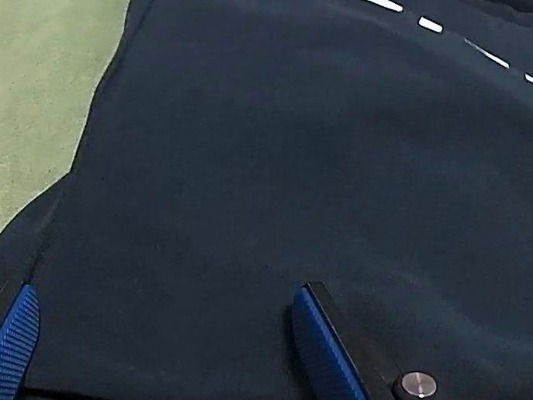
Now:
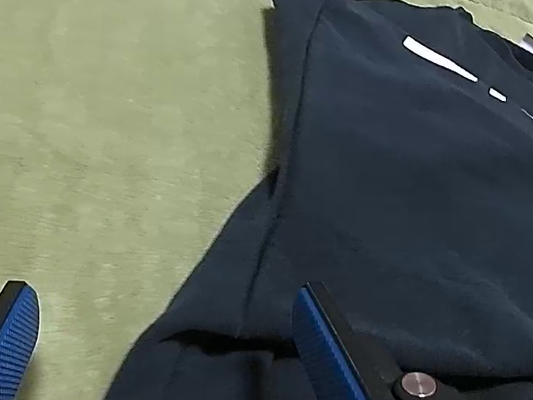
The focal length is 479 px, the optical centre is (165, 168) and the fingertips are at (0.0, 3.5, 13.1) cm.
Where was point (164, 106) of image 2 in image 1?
out of view
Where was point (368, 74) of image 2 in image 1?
[238, 15]
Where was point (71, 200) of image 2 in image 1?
out of view
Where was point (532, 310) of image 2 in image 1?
[474, 308]
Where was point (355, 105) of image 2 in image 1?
[211, 52]
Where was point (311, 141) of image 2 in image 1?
[129, 105]
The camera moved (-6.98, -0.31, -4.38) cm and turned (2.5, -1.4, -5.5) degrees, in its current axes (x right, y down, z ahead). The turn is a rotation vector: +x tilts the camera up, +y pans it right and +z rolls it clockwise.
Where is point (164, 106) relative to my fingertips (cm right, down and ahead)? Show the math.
Match in image 1: out of view, so can't triangulate
Depth by eye ≈ 25.0 cm
Right of the camera = (x - centre x) * depth / focal length = (164 - 165) * 25.0 / 479 = -0.1 cm
Down from the camera = (y - centre y) * depth / focal length = (106 - 168) * 25.0 / 479 = -3.2 cm
Offset = (right, down, depth) - fingertips = (-0.1, -3.2, 25.0) - (0.0, 3.5, 13.1) = (-0.1, -6.7, 11.9) cm
Between the fingers? no
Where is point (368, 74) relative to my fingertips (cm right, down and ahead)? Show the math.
Match in image 1: (238, 15)
Lens distortion: too large to triangulate
Depth by eye ≈ 24.5 cm
Right of the camera ≈ 11.2 cm
Down from the camera ≈ -5.2 cm
Offset = (right, down, depth) - fingertips = (11.2, -5.2, 24.5) - (0.0, 3.5, 13.1) = (11.2, -8.7, 11.4) cm
Between the fingers? no
